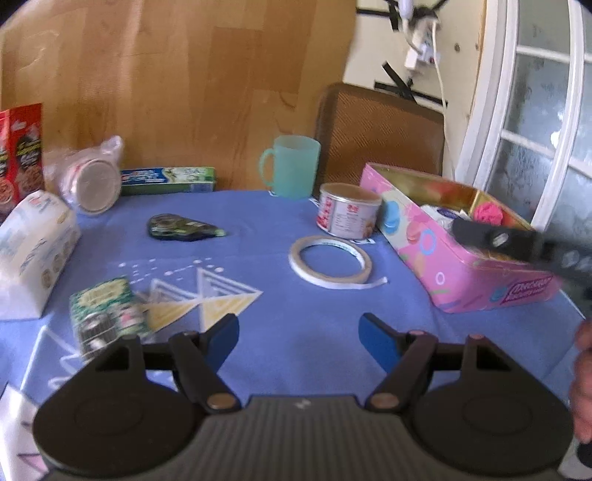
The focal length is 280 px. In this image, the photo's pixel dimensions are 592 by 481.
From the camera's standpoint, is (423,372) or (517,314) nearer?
(423,372)

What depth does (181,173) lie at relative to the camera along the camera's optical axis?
42.7 centimetres

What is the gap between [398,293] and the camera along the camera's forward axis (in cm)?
26.1

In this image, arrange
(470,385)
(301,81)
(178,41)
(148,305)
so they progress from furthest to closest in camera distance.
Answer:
(301,81) > (178,41) > (148,305) > (470,385)

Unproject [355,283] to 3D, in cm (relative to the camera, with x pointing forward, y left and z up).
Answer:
(26.7, -5.1, -2.8)

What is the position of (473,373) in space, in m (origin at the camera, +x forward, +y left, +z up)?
(0.064, -0.050, -0.035)

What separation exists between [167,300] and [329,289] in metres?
0.148

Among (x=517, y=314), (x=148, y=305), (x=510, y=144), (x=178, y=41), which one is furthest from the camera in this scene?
(x=510, y=144)

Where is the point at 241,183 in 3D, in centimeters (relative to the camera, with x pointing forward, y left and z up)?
(51.9, 12.0, 13.9)

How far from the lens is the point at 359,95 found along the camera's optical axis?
0.478m

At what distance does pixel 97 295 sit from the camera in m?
0.165

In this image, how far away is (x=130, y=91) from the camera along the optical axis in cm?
35.9

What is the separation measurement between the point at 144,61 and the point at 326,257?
465 millimetres

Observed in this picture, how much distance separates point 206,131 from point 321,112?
221 mm

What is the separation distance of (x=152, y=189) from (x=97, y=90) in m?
0.243

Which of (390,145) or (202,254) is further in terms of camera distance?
(390,145)

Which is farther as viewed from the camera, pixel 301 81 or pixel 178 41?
pixel 301 81

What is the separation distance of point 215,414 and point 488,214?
0.564 m

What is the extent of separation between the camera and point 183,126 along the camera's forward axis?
0.433m

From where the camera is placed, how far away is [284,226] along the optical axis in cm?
36.0

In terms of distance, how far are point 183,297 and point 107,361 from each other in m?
0.152

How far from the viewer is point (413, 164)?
587mm

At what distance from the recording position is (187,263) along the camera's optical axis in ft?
0.848
